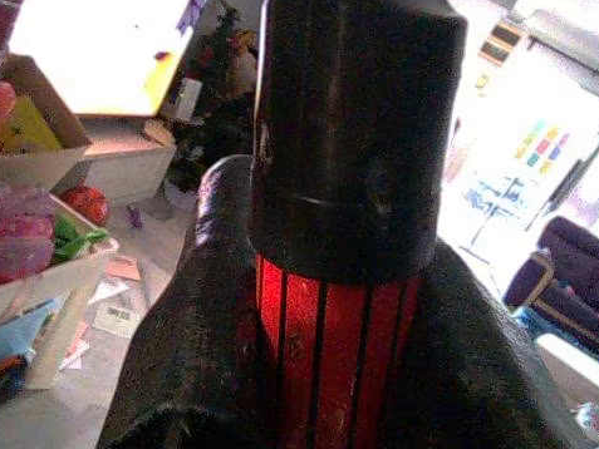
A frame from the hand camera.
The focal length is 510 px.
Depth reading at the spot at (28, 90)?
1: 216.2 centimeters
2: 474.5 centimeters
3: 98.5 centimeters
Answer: 3
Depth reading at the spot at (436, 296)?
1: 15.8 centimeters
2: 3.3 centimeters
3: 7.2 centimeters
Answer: 3
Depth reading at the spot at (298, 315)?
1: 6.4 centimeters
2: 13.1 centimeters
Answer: 1
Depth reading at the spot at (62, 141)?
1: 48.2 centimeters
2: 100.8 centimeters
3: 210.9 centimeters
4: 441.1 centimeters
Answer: 2
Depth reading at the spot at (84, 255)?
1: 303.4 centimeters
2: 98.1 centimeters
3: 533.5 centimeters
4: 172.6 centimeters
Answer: 2
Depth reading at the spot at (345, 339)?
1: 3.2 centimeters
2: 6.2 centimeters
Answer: 2
